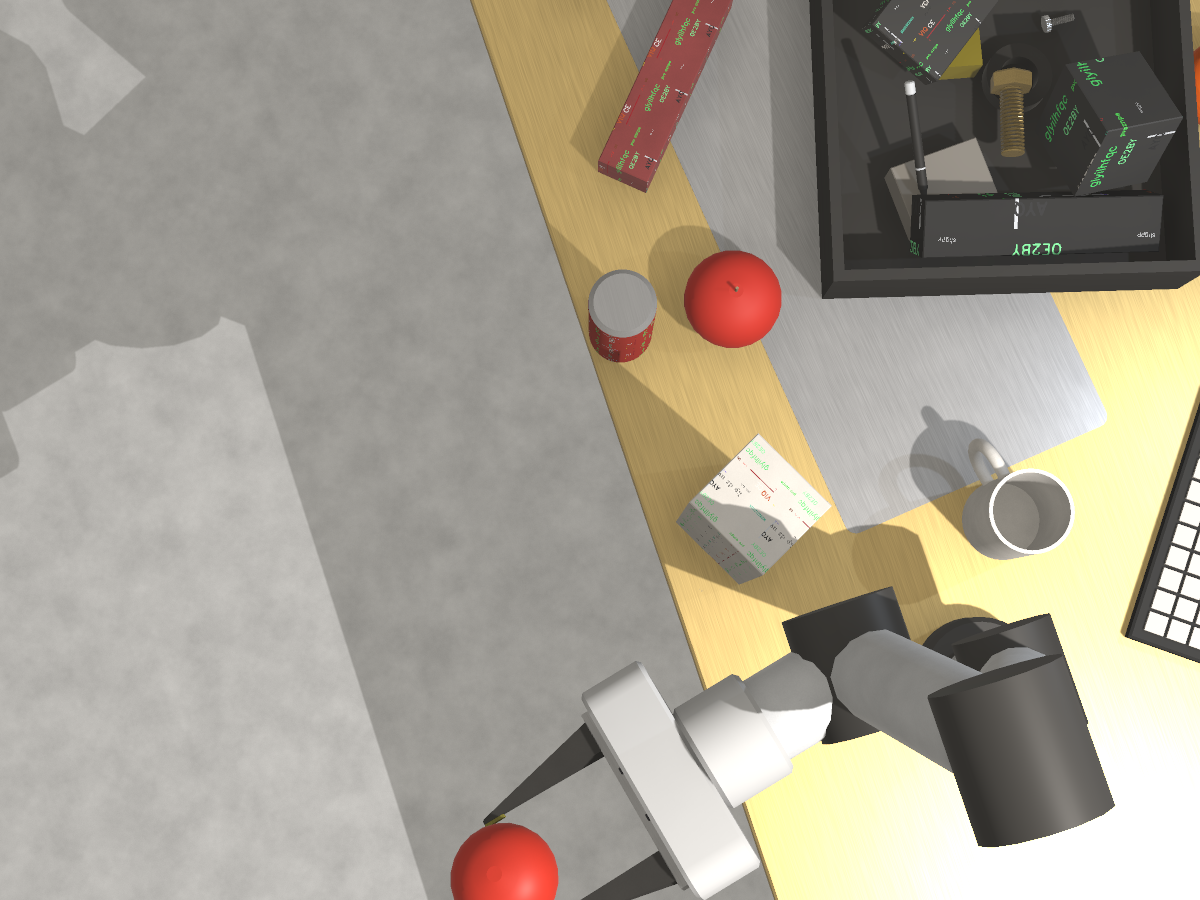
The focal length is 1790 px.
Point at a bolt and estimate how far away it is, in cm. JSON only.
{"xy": [1011, 107], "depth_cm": 147.8}
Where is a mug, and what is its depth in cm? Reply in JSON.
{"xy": [1017, 508], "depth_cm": 148.7}
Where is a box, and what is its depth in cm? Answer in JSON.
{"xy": [1107, 123], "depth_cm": 139.6}
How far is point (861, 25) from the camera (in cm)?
153.1
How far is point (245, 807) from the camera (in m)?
2.36
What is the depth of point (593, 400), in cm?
242.1
